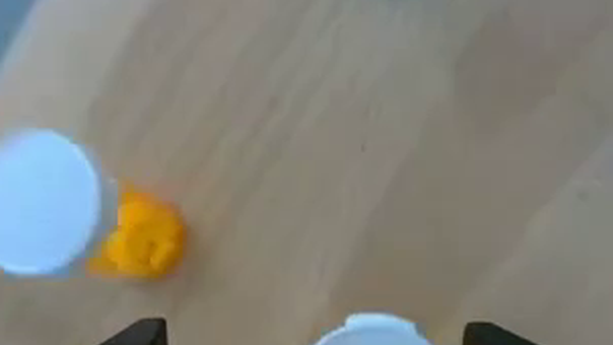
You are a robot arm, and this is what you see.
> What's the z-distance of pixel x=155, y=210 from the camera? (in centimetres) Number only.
16.8
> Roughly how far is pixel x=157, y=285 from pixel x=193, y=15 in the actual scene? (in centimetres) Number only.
7.5
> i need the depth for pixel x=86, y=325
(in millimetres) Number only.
171
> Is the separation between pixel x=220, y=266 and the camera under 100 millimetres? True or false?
False.
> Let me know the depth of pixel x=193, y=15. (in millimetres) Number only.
185
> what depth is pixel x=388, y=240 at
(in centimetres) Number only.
16.7
